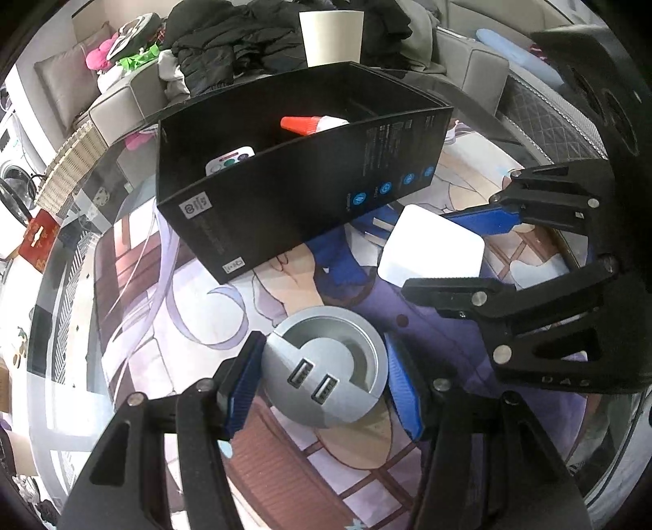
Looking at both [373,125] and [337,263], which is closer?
[373,125]

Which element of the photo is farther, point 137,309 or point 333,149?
point 137,309

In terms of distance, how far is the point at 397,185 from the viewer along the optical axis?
160 mm

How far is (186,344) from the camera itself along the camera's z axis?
129mm

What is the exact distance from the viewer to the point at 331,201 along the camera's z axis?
5.51 inches

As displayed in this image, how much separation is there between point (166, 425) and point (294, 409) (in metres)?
0.055

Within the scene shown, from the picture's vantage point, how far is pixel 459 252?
0.399 feet

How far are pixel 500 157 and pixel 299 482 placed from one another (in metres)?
0.335

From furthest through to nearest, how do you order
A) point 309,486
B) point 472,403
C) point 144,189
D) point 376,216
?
point 144,189 → point 376,216 → point 309,486 → point 472,403

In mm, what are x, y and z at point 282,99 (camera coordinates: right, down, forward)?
(-35, -144, 172)

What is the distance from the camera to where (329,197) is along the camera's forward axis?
0.136m

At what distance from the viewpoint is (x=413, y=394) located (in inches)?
2.85

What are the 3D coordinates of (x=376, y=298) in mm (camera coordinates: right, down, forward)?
(29, 15, 139)

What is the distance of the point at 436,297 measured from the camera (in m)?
0.110

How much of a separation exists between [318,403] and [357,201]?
117 millimetres

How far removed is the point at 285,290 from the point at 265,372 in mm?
53

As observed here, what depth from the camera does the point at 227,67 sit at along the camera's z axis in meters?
0.481

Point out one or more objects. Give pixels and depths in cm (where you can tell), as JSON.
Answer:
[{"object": "black box", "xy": [310, 196], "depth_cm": 12.8}, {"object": "glass tabletop", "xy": [61, 285]}, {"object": "illustrated mat", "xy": [163, 367], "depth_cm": 12.1}, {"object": "round USB hub", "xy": [326, 367], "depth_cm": 10.5}]
